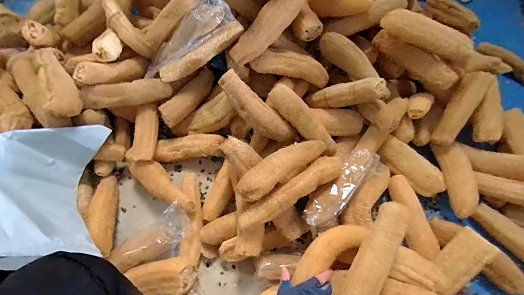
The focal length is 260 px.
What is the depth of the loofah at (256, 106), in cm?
68.0
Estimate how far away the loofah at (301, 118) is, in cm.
69.8
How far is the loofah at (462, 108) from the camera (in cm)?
74.5
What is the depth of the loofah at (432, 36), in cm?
69.6
